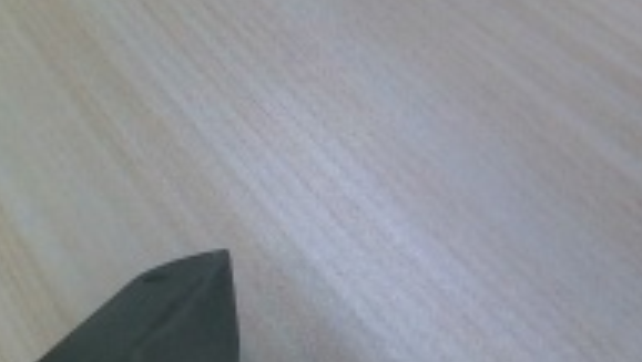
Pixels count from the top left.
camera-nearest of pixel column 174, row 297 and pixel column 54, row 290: pixel column 174, row 297
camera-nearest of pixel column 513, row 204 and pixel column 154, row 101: pixel column 513, row 204
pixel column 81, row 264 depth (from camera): 161 millimeters
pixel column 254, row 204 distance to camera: 162 millimeters
